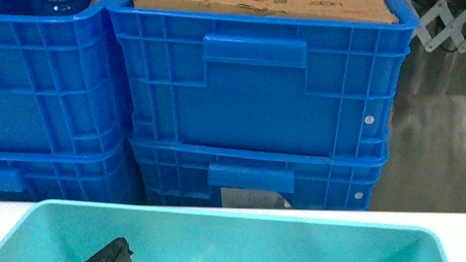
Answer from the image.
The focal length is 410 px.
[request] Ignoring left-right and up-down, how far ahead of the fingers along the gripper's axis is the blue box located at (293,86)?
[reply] Around 34.5 cm forward.
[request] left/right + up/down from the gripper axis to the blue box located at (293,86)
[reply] It's 1.4 cm right and 8.1 cm down.
